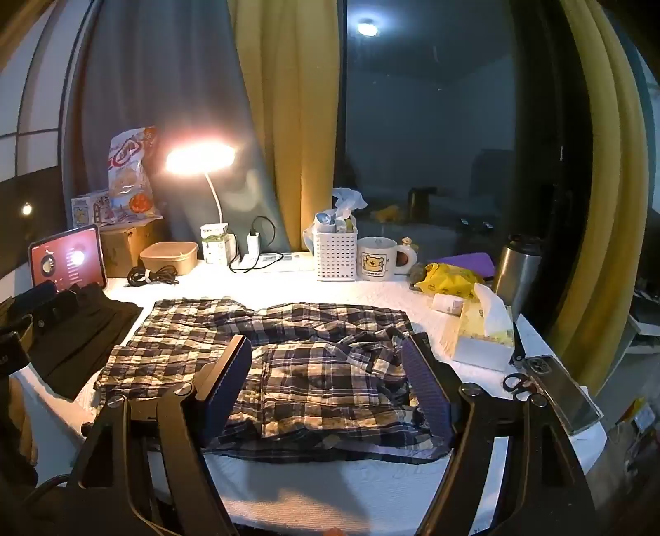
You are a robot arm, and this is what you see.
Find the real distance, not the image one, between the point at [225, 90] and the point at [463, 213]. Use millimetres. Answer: 892
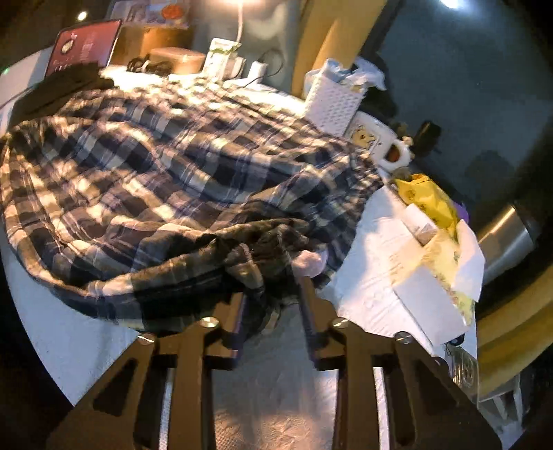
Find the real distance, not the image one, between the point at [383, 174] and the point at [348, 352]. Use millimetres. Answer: 403
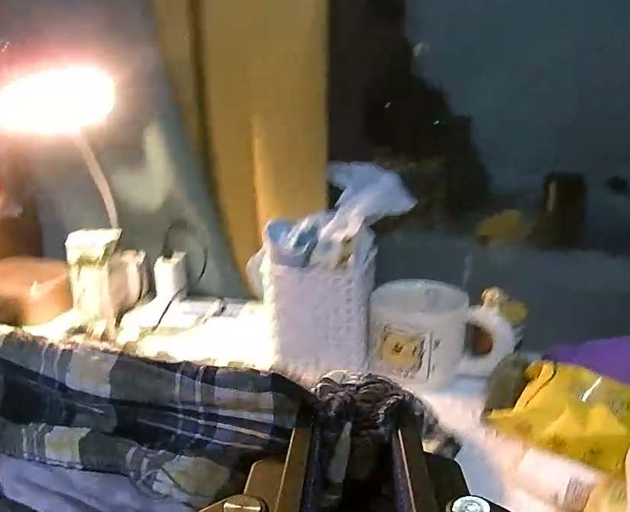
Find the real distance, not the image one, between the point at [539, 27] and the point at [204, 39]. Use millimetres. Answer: 420
